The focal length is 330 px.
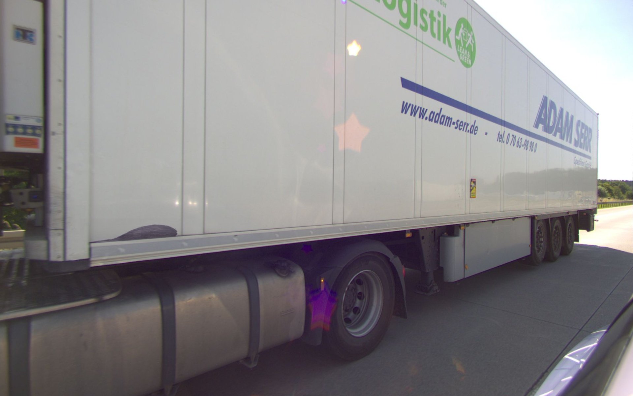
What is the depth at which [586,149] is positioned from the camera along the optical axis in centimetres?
889

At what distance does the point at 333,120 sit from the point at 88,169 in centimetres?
173

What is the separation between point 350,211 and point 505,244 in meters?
3.78

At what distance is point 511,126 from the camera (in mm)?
5211

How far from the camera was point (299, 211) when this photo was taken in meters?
2.45

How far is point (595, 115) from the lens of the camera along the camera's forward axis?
9.61 meters

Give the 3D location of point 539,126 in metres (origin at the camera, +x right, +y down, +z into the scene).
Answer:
(4.35, -1.24, 6.26)

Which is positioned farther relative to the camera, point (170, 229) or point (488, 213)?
point (488, 213)

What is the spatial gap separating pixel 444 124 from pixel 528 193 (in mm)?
3085

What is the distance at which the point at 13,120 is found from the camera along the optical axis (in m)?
1.44

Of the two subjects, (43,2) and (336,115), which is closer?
(43,2)

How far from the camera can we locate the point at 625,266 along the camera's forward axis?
269 inches

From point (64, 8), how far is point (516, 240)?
650 centimetres

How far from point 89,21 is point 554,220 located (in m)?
8.81

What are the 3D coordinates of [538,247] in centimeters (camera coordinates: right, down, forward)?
(447, 102, 647)

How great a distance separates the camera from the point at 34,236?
1450 mm

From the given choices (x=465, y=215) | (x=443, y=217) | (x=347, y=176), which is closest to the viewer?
(x=347, y=176)

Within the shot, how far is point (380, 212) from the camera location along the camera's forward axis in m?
3.10

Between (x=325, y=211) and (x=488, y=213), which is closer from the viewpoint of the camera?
(x=325, y=211)

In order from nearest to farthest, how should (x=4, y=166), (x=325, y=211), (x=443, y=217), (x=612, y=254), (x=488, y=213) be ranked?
(x=4, y=166), (x=325, y=211), (x=443, y=217), (x=488, y=213), (x=612, y=254)

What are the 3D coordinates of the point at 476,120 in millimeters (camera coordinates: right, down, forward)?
(2227, -955, 4427)

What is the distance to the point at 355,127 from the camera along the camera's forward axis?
9.38 ft

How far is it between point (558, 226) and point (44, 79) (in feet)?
29.9
